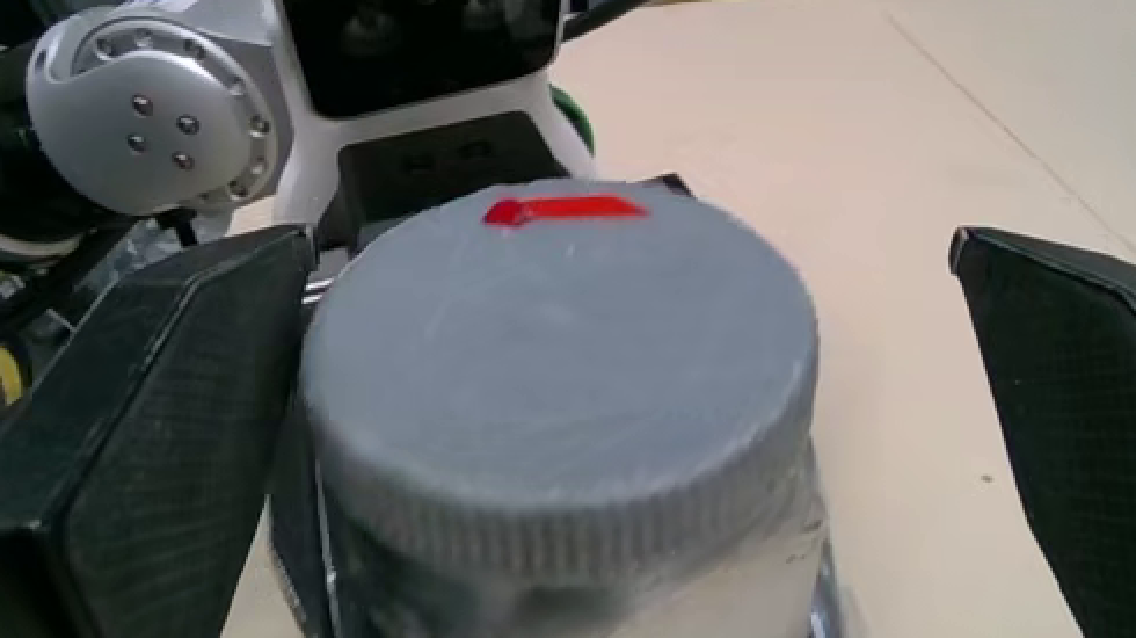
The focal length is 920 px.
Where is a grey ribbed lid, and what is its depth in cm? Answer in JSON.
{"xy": [571, 397], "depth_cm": 7.1}
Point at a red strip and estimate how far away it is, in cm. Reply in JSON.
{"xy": [508, 212], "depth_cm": 9.3}
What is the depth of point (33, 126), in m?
0.222
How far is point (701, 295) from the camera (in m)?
0.081
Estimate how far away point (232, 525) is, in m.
0.076
